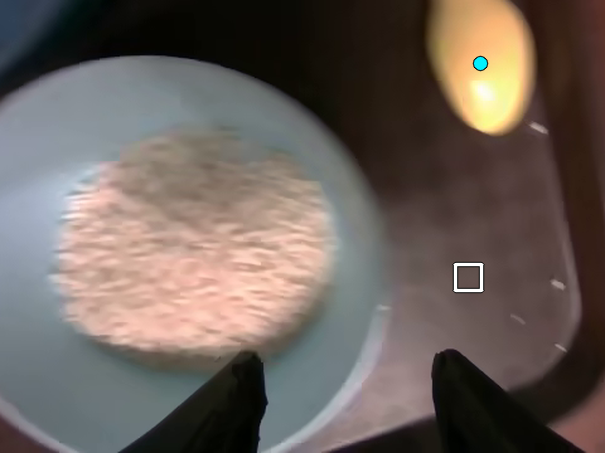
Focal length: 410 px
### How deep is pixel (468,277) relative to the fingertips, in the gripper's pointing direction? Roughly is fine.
Close to 3 in.

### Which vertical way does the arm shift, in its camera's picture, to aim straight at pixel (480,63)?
Head up to aim at pixel (480,63).

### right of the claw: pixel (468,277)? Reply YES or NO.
YES.

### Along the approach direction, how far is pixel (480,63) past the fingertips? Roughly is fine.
About 3 in, forward only.

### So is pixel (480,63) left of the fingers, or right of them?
Looks like right.

